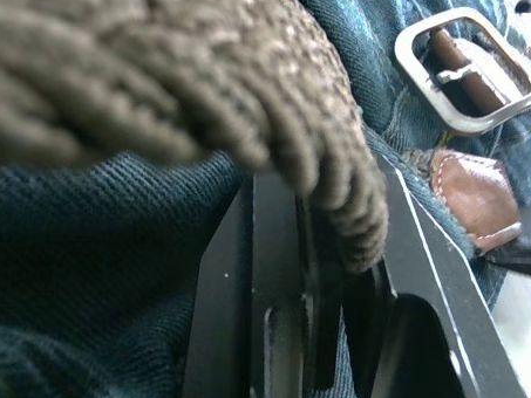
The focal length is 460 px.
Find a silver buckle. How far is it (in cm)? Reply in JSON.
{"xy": [464, 125], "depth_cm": 14.1}
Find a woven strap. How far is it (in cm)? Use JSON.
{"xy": [80, 32], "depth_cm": 4.3}
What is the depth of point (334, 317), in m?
0.064
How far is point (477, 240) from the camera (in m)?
0.134
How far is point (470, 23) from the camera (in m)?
0.169
